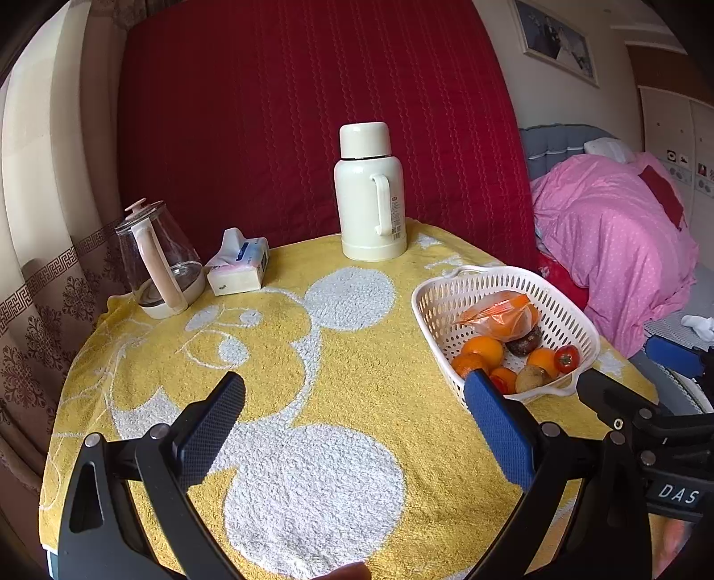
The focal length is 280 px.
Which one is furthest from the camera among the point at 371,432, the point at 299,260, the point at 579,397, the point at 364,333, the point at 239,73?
the point at 239,73

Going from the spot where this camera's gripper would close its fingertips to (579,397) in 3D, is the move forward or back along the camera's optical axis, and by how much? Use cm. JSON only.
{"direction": "back", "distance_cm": 3.2}

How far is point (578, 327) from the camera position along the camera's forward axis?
205mm

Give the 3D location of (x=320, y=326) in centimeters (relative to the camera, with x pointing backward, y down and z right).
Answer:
(-35.4, 4.2, -4.3)

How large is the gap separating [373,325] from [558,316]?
0.22 m

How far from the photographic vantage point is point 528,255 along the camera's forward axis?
110.8 centimetres

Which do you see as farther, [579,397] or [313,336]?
[313,336]

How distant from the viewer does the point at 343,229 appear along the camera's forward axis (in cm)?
49.9

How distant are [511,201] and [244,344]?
3.863 feet

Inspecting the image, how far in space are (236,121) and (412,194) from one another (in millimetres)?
715

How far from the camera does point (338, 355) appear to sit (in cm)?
30.6

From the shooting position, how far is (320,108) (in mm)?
830

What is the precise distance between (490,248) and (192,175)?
4.030ft

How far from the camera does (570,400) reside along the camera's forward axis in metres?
0.20

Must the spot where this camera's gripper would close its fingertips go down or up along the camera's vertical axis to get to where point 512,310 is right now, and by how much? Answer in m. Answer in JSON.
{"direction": "up", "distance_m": 0.021}

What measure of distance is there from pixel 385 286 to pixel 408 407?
0.20 m

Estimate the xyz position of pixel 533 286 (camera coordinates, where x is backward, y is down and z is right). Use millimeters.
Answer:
(-272, -10, 209)

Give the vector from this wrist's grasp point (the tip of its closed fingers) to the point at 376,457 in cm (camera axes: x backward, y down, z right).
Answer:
(-6.9, 10.0, 1.9)

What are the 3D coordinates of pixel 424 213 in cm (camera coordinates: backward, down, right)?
(-99.0, -30.7, 26.6)

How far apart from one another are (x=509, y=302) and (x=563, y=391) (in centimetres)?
9.9

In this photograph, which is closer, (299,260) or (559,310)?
(559,310)

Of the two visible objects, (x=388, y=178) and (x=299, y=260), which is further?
(x=299, y=260)

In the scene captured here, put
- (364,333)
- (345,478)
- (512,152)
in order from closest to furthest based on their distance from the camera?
(345,478) < (364,333) < (512,152)

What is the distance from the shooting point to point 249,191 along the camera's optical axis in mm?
880

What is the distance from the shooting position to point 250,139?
0.82 meters

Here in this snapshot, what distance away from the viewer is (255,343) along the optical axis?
0.34m

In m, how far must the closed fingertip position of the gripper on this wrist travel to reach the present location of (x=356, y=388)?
0.15
